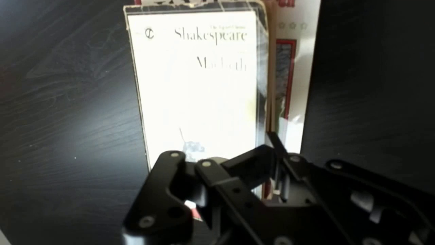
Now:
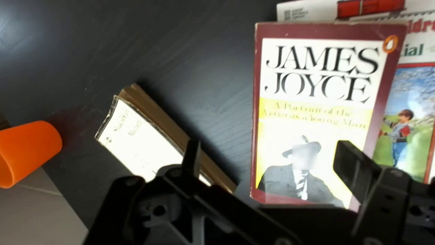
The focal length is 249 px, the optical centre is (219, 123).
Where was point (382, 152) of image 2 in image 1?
hidden
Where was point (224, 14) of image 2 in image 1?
out of view
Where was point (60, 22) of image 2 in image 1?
out of view
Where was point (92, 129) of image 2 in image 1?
out of view
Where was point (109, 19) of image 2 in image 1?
out of view
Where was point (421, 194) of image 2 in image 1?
on the gripper
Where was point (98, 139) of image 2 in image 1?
out of view
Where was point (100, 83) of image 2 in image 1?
out of view
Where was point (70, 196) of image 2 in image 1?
out of view
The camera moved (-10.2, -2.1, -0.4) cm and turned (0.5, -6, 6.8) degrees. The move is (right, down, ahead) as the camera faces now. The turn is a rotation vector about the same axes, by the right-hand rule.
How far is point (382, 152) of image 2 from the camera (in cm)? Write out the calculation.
Same point in image 1: hidden, so can't triangulate
Depth by eye ≈ 22.0 cm
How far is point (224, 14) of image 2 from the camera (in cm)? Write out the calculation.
Same point in image 1: out of view, so can't triangulate
Depth by eye ≈ 23.3 cm
